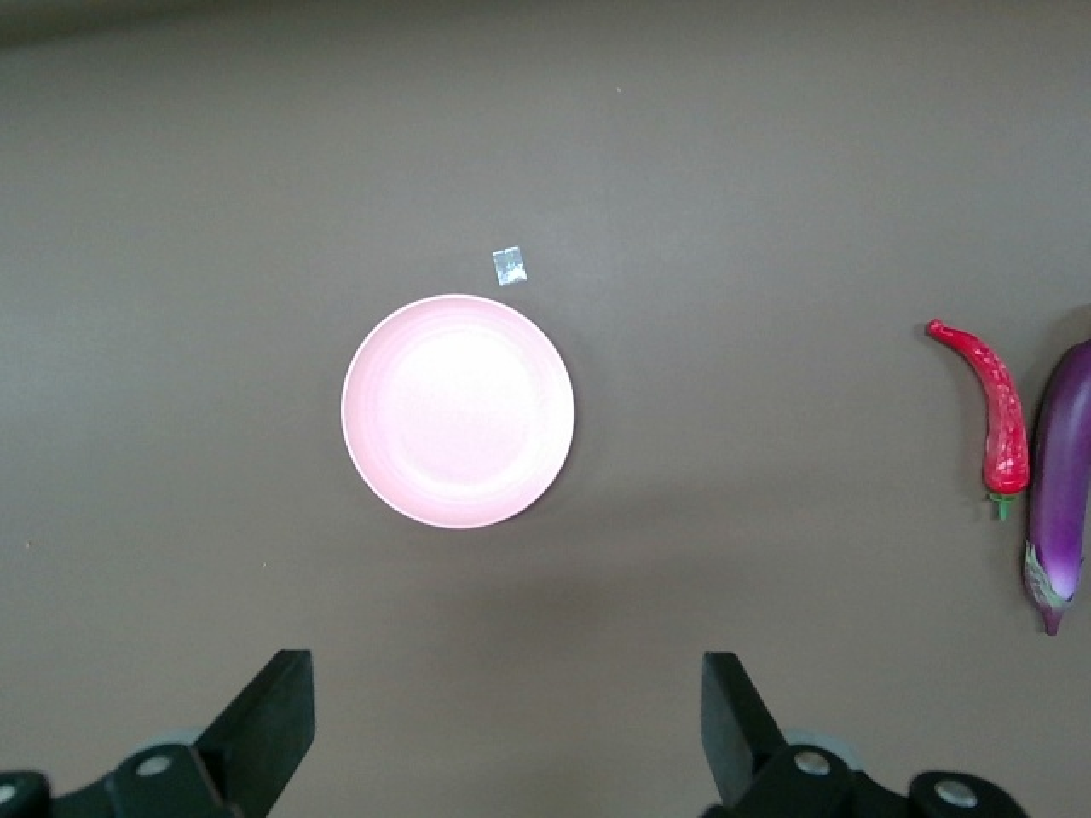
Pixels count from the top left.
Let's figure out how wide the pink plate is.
196 millimeters

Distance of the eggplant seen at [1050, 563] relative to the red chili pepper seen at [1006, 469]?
87 millimeters

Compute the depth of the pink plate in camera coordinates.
566 millimeters

